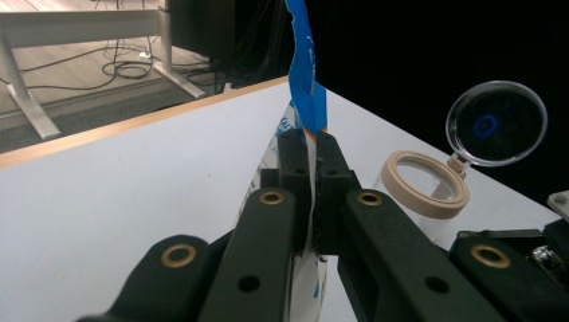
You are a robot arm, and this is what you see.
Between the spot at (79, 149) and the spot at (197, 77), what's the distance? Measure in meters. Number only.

1.77

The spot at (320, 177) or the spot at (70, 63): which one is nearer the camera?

spot at (320, 177)

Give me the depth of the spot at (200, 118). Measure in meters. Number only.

0.44

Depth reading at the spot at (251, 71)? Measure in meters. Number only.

1.93

